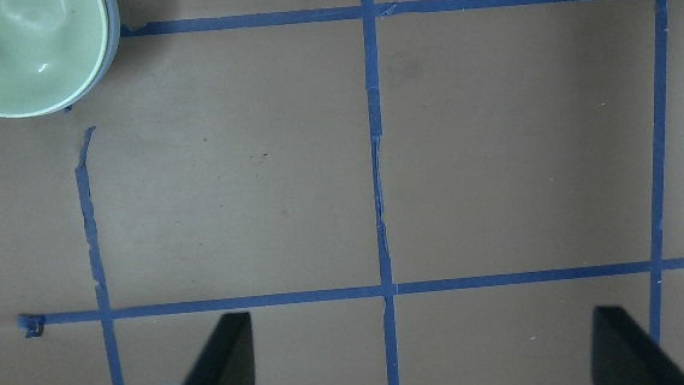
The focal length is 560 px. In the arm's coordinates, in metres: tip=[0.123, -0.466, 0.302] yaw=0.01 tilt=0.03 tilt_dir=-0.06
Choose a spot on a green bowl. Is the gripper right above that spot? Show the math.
Green bowl: at (47, 3)
Going straight down, the gripper lands at: (381, 147)
Gap right in the image ≈ -0.255 m
Gap up in the image ≈ 0.122 m
Image right, in the arm's axes = (cos(yaw), sin(yaw)) = (cos(0.01), sin(0.01)) = (1.000, 0.010)
Image up, in the arm's axes = (-sin(yaw), cos(yaw)) = (-0.010, 1.000)
Move = gap right × image right + gap up × image up = -0.255 × (1.000, 0.010) + 0.122 × (-0.010, 1.000) = (-0.256, 0.119) m
Goal = tip + move = (0.123, -0.466) + (-0.256, 0.119) = (-0.133, -0.347) m
Length of the move = √((-0.256)² + 0.119²) = 0.282 m
Lined up (within 0.02 m)? 0.282 ≥ 0.02, so no
